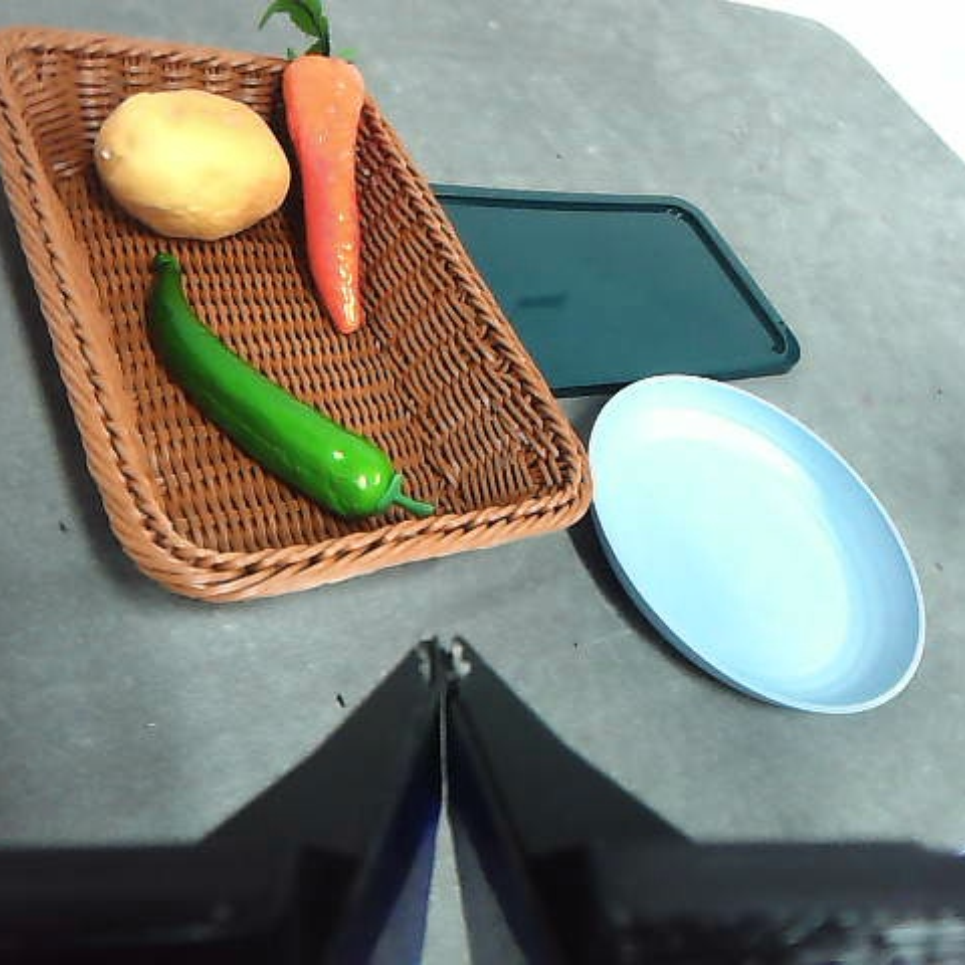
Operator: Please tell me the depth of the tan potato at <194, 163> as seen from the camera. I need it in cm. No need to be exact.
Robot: ~39 cm
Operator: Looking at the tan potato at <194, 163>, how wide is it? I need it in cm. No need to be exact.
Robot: ~9 cm
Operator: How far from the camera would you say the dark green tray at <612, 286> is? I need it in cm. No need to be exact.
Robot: ~58 cm
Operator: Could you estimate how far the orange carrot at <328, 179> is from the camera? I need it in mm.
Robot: ~433 mm
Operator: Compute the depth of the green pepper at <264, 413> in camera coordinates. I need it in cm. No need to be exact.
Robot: ~36 cm
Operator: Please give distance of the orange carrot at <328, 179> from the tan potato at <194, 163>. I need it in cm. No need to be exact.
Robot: ~7 cm
